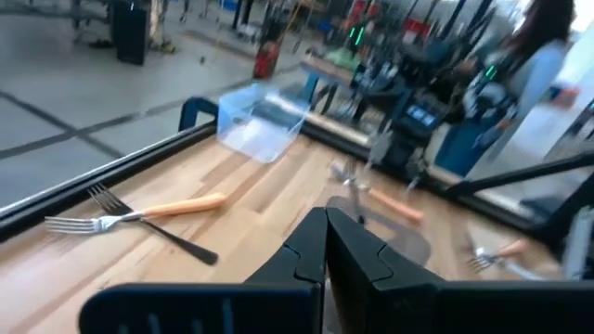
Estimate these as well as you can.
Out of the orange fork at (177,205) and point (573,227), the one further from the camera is point (573,227).
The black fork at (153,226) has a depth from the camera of 0.36 m.
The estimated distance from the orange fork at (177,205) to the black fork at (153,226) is 0.04 m.
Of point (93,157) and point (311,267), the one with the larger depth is point (93,157).
